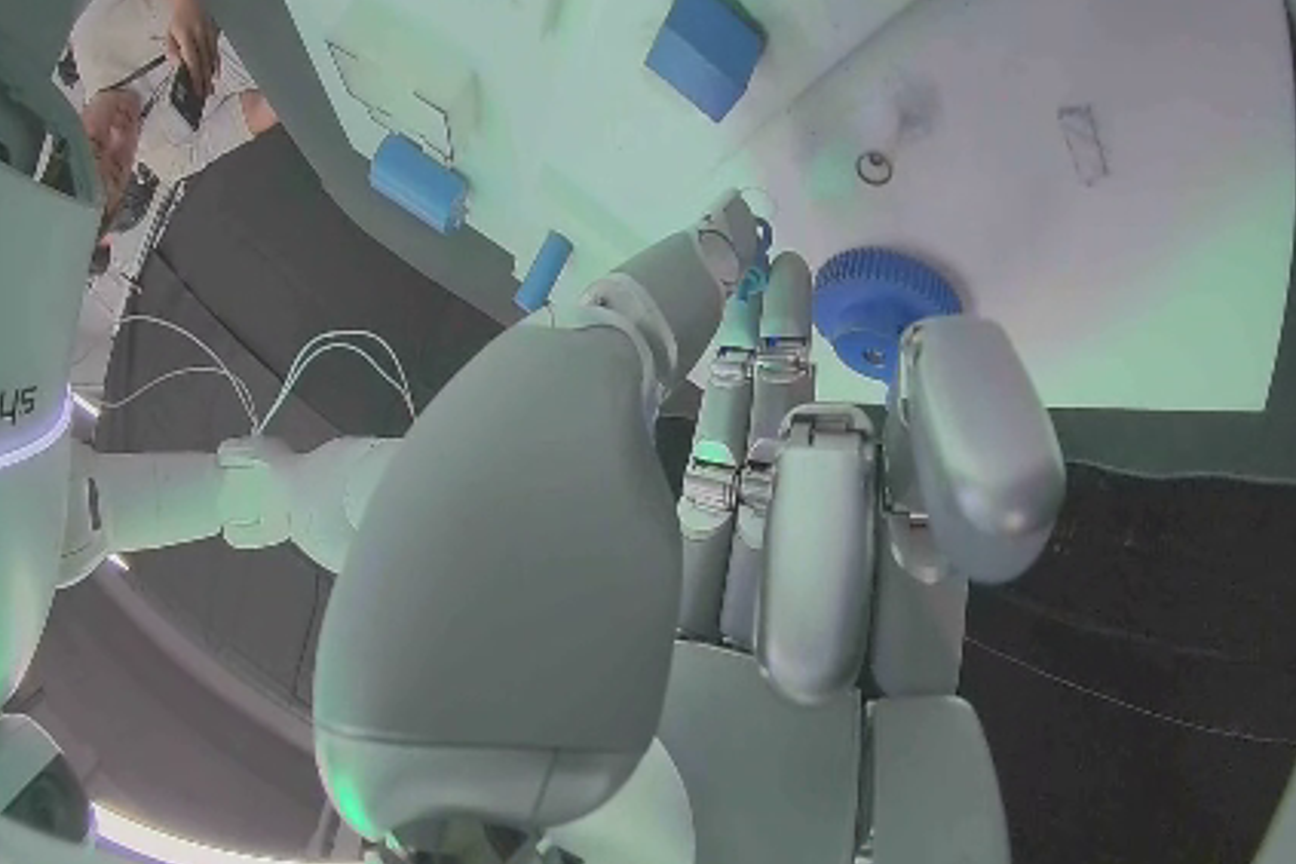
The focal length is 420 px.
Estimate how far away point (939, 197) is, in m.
0.090
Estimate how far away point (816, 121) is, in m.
0.094
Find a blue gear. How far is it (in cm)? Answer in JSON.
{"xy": [883, 304], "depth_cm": 11.4}
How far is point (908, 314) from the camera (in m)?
0.113
